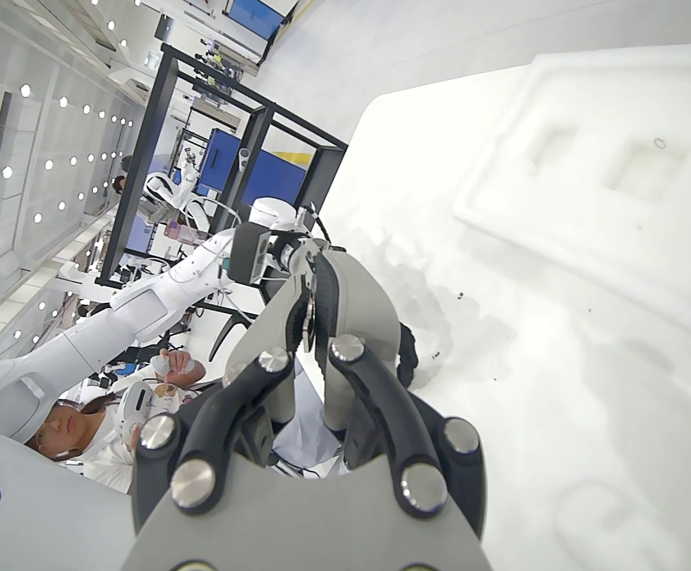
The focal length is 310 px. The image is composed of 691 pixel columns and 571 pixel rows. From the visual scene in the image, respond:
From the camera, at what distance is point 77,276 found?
4596 millimetres

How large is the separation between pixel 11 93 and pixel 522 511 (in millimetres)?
5583

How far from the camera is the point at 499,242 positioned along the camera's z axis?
376 millimetres

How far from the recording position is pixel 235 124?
14.208ft

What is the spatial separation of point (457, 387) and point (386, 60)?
208.0 cm

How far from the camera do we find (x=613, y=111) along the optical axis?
0.275 meters

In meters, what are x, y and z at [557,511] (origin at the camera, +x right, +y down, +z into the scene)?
(0.184, 0.196, 0.267)

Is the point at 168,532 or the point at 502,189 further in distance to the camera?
the point at 502,189

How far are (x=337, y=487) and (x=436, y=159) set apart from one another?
512 millimetres

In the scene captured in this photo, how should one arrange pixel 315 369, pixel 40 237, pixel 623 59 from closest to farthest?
pixel 623 59 < pixel 315 369 < pixel 40 237

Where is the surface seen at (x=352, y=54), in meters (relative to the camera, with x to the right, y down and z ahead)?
(0.050, -1.757, 2.205)

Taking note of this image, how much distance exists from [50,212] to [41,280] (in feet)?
3.786

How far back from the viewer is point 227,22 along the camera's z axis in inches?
160.52

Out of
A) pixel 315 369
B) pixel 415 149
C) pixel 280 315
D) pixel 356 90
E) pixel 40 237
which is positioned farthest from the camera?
pixel 40 237

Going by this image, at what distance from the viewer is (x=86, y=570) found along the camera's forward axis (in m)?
0.271

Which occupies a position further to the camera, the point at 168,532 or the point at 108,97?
the point at 108,97

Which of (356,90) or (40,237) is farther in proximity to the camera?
(40,237)

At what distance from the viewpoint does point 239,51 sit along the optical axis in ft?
13.854

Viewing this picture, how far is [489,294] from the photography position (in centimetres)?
37.2

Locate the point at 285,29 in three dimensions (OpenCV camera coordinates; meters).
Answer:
(-0.892, -3.833, 4.216)

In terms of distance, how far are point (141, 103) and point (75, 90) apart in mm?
1070

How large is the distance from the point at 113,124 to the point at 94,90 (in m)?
0.575

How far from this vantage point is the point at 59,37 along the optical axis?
10.622 feet
